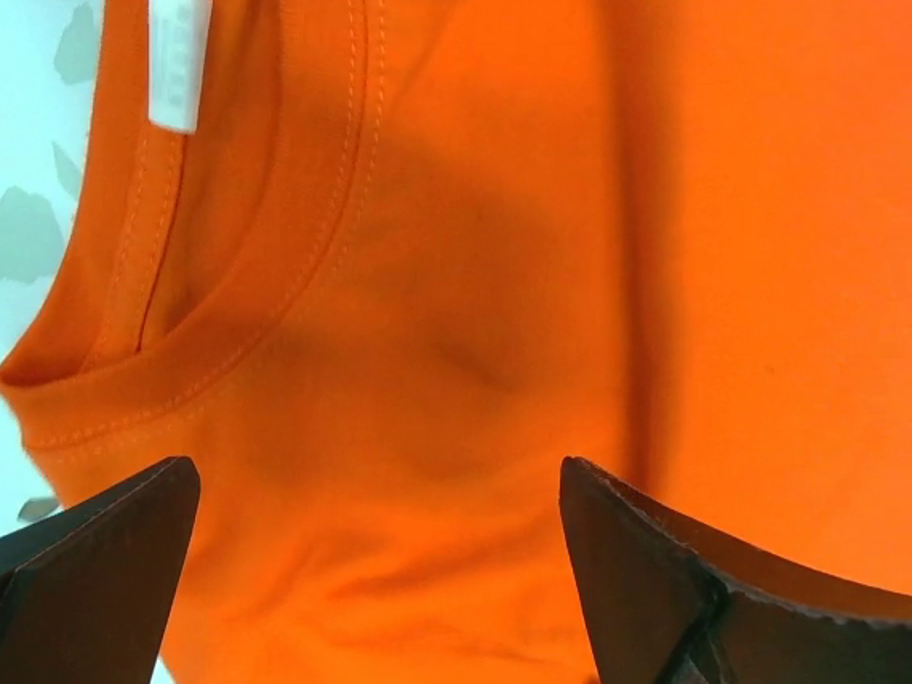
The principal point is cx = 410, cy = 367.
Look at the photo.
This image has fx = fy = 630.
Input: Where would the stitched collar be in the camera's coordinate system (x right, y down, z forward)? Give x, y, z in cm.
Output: (-6.0, 0.1, 16.5)
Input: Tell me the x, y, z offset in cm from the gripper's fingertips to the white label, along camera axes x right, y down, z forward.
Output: (-3.9, -9.0, -2.1)
